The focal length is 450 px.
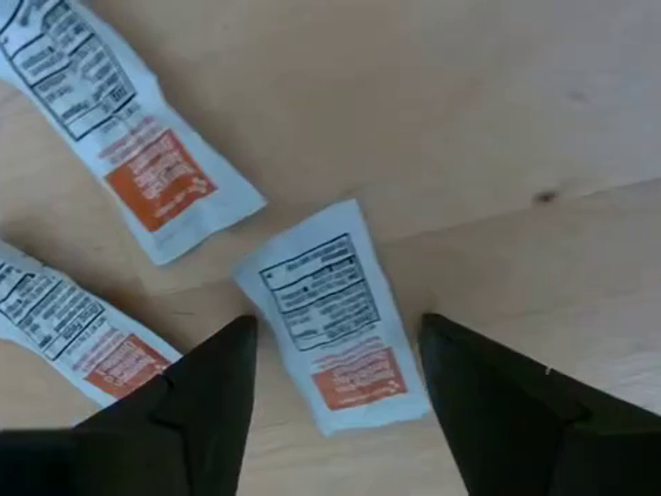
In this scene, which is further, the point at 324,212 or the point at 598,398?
the point at 324,212

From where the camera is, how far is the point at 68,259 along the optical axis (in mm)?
96

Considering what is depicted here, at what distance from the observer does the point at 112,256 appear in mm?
96

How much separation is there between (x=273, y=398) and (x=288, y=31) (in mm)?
87

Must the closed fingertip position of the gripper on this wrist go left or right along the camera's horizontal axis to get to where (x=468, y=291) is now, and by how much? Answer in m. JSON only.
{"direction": "right", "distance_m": 0.031}

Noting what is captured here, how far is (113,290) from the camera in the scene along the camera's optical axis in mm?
100

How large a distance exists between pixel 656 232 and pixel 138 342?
120 mm

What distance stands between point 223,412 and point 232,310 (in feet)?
0.11

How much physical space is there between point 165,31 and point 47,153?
1.37 inches

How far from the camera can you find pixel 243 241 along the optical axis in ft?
0.32

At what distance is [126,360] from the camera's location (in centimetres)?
10.7

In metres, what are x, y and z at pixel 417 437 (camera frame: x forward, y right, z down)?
(0.125, 0.024, 0.052)

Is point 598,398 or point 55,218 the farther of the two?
point 55,218

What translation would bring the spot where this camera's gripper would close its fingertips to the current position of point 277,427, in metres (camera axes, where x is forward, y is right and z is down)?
(0.011, -0.015, 0.029)

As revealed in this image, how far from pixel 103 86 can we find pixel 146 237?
32 mm

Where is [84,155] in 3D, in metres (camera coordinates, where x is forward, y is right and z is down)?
(0.085, -0.049, -0.019)

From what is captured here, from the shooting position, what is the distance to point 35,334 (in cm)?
10.2

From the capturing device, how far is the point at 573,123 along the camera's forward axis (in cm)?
9.1

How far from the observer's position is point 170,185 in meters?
0.09

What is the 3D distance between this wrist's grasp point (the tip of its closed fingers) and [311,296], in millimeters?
12

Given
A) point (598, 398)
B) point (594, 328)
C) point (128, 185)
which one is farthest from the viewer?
point (594, 328)

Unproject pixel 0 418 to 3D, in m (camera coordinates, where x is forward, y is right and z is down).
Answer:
(0.114, -0.091, 0.047)

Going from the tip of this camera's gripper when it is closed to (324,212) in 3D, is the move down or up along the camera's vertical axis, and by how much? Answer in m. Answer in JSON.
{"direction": "up", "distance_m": 0.028}

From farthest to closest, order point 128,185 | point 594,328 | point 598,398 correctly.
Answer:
point 594,328 → point 128,185 → point 598,398

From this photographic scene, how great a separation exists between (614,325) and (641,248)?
20 millimetres

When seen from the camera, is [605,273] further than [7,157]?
Yes

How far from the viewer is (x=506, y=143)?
9.1 centimetres
